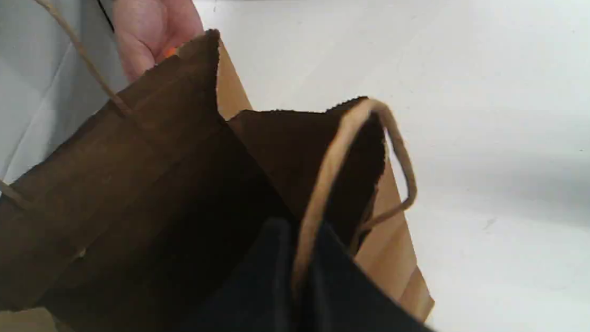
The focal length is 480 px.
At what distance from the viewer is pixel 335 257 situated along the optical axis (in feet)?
0.315

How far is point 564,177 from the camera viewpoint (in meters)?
0.444

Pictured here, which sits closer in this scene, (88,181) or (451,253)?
(88,181)

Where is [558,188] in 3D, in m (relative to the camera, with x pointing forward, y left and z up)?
(0.440, -0.237, -0.020)

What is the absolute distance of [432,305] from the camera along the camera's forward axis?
1.350ft

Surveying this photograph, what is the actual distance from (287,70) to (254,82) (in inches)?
1.85

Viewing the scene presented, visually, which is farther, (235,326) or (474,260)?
(474,260)

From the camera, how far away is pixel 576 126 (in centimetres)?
47.0

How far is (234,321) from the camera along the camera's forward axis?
7.1 centimetres

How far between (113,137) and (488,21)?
0.486 metres

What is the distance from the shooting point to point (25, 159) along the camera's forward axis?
1.104 metres

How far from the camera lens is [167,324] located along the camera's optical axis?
327mm

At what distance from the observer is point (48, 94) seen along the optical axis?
114.1 centimetres

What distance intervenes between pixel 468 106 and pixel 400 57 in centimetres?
11.5

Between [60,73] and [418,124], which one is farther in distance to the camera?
[60,73]

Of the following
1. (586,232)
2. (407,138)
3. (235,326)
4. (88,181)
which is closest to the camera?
(235,326)

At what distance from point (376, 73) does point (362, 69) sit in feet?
0.070

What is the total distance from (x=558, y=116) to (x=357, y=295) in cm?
47.7

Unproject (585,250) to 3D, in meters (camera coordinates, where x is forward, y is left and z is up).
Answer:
(0.404, -0.238, -0.069)

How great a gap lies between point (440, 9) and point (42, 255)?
0.543m

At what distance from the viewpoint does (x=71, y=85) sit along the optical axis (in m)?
1.206

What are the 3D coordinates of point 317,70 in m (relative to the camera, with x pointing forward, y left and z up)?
(0.624, -0.030, 0.125)

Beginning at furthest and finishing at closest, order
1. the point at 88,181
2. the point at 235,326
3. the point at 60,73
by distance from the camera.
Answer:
the point at 60,73
the point at 88,181
the point at 235,326
